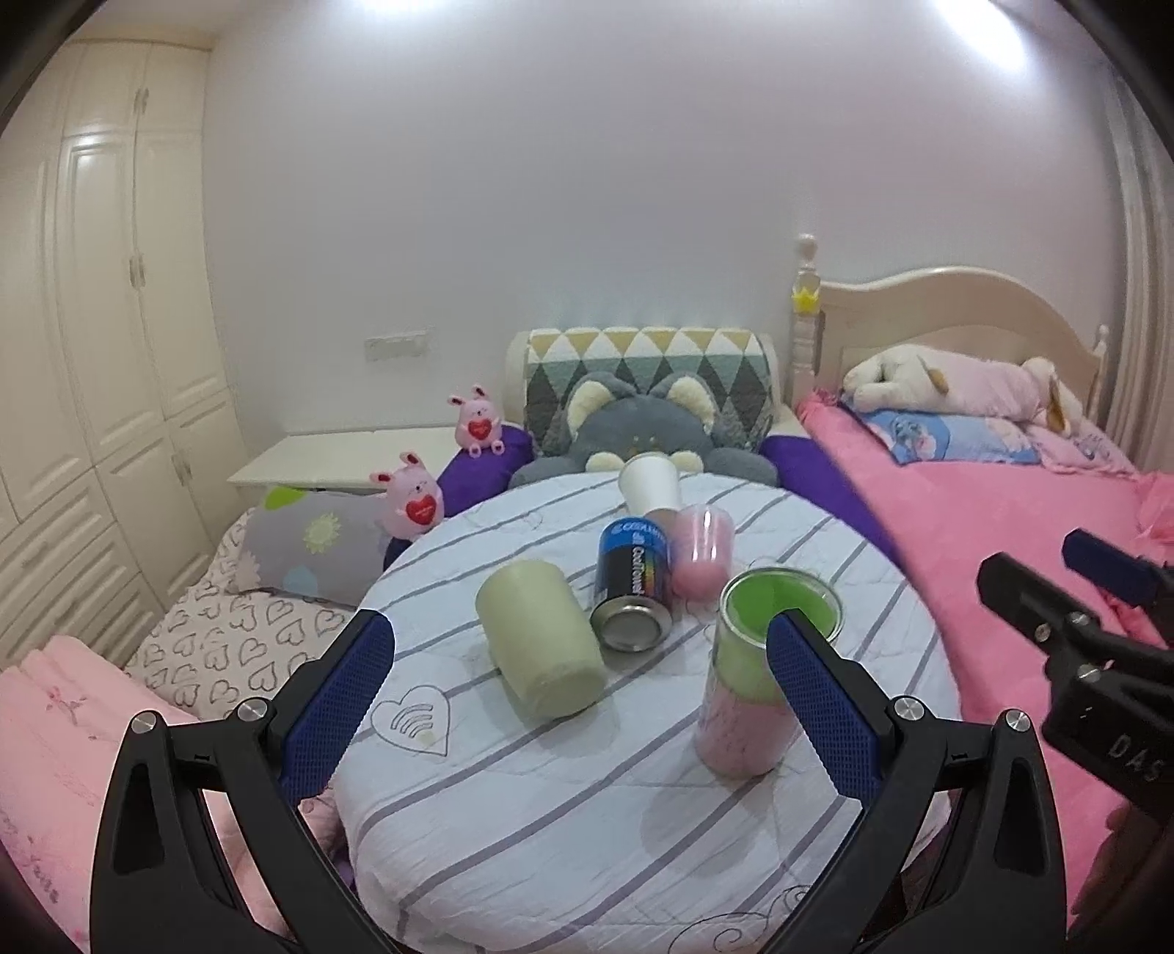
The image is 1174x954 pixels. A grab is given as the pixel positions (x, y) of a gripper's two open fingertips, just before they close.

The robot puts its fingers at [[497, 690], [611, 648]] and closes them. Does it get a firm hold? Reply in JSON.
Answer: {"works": true}

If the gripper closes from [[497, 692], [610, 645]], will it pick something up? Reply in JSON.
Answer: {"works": true}

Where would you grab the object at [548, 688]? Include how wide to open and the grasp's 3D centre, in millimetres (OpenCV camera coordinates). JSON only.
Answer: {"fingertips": [[478, 644], [584, 598]], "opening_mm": 90, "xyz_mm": [-32, 103, 325]}

